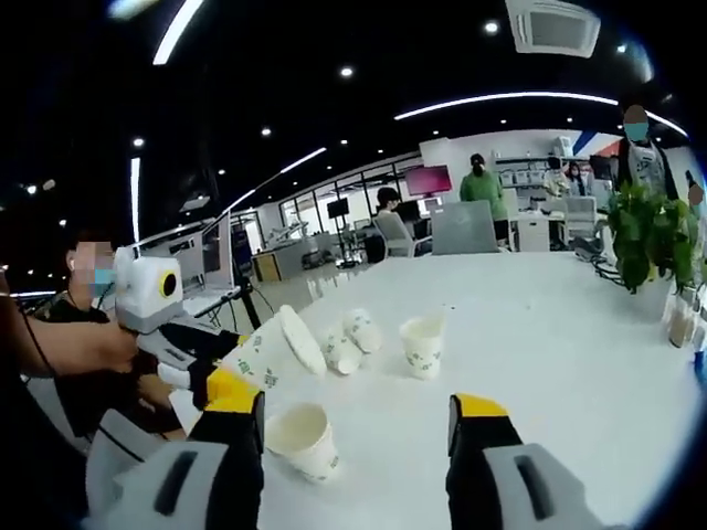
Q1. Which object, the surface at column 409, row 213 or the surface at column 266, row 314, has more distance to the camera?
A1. the surface at column 409, row 213

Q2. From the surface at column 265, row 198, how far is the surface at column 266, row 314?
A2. around 12.1 feet

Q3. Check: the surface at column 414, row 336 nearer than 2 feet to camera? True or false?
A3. true

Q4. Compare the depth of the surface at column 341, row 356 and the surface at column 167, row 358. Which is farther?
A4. the surface at column 341, row 356

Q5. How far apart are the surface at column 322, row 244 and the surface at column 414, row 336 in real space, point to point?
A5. around 17.3 feet

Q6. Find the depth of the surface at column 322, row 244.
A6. around 18.0 feet

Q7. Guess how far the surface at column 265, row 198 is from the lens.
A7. around 18.0 feet

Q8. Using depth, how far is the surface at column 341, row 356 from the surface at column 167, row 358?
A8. around 1.0 feet

